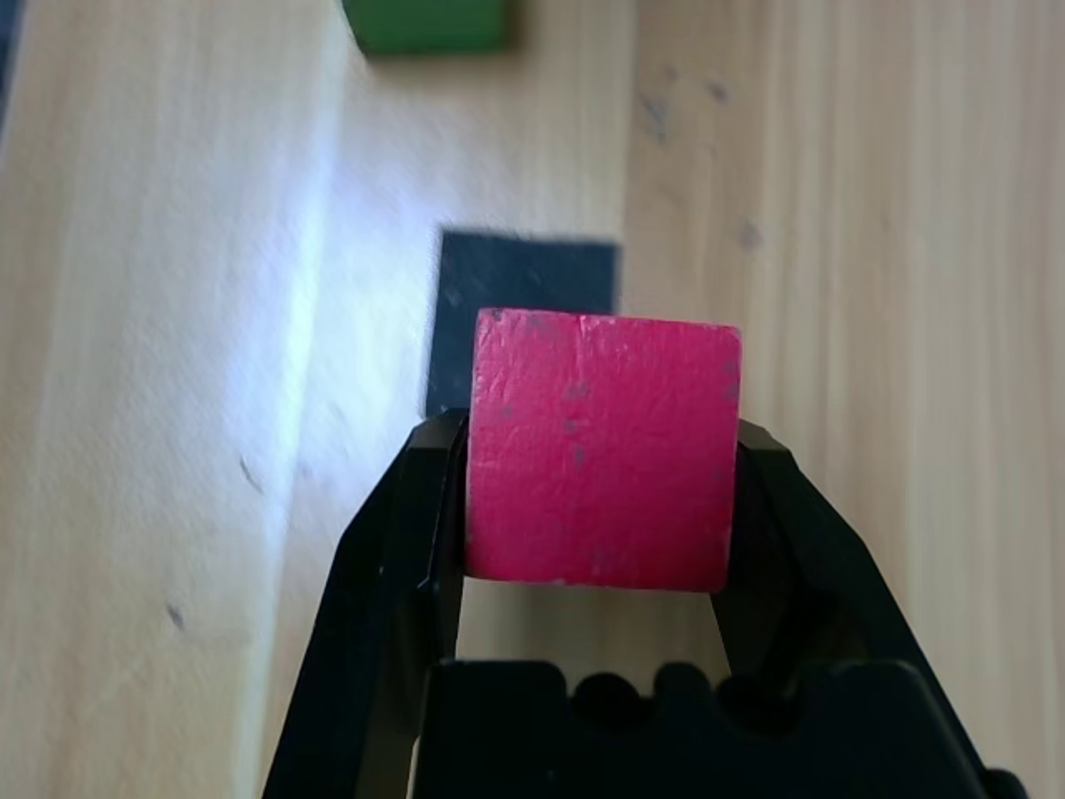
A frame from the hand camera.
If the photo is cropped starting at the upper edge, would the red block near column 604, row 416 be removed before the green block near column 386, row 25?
No.
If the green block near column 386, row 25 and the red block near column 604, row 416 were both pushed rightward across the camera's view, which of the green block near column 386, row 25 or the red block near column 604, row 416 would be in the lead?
The red block.
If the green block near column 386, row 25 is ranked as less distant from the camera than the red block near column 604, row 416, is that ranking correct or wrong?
Wrong.
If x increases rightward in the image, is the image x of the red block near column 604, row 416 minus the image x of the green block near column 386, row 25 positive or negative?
Positive.
